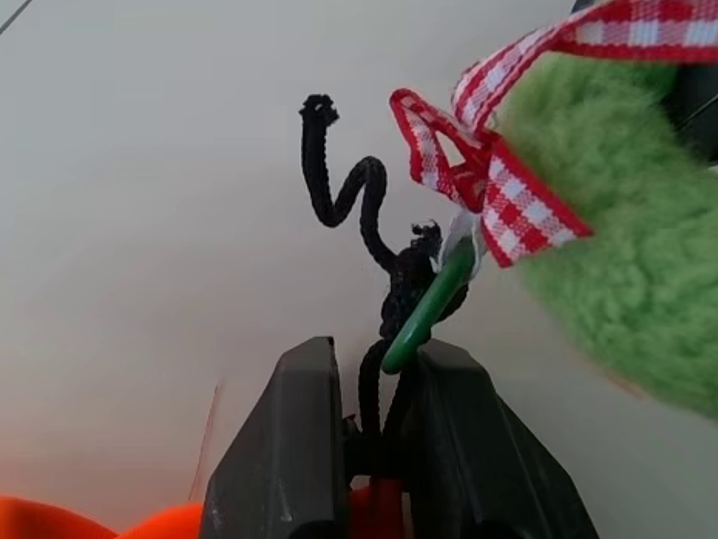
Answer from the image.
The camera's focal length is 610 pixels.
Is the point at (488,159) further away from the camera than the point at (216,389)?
no
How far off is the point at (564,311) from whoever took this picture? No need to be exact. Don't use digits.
sixty-six millimetres
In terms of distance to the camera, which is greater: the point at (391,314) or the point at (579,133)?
the point at (391,314)
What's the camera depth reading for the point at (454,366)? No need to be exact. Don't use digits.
eighty millimetres
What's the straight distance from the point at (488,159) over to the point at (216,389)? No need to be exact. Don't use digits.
sixty-five millimetres
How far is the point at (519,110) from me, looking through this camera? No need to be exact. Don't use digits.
seventy-one millimetres
